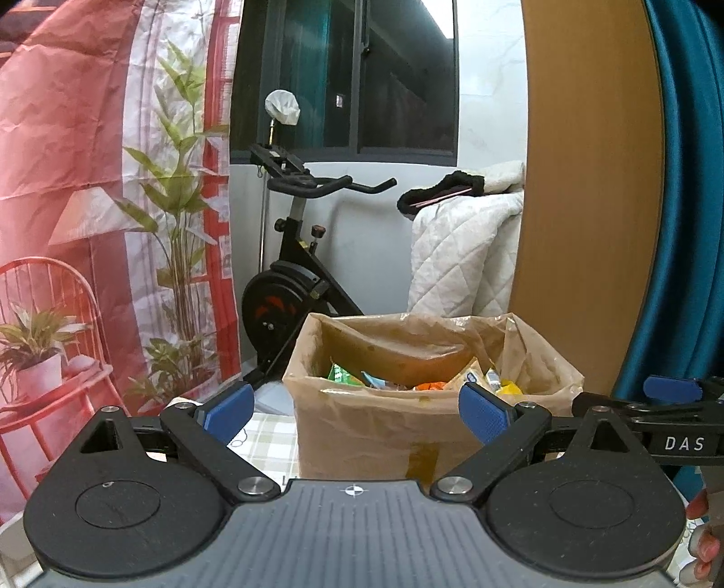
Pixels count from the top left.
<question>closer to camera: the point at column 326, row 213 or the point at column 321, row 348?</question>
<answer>point at column 321, row 348</answer>
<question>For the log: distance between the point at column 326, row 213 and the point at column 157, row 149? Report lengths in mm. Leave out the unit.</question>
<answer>975</answer>
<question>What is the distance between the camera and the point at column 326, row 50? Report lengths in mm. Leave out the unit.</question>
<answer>1579</answer>
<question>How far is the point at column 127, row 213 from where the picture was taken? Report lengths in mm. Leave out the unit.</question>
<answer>749</answer>
